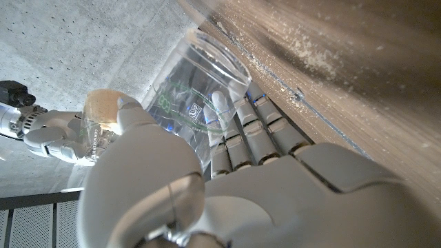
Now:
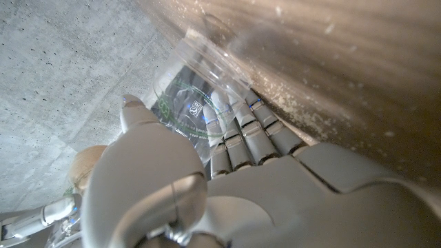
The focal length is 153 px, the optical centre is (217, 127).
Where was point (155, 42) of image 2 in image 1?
[167, 7]
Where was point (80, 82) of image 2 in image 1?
[98, 51]
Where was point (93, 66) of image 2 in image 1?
[108, 34]
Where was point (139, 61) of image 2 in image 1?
[152, 29]
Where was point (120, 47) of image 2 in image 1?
[133, 14]
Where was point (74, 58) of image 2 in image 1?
[91, 27]
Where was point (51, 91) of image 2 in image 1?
[73, 60]
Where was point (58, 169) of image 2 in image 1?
hidden
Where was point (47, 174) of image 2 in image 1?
hidden
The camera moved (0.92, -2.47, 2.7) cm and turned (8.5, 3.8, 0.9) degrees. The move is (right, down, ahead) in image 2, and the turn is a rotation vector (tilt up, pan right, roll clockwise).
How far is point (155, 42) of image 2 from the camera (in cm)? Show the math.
In image 1: (167, 7)
Lens distortion: small, but non-square pixels can throw off triangulation
Depth ≈ 80.2 cm
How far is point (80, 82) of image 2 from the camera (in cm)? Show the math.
In image 1: (98, 51)
Lens distortion: small, but non-square pixels can throw off triangulation
Depth ≈ 71.6 cm
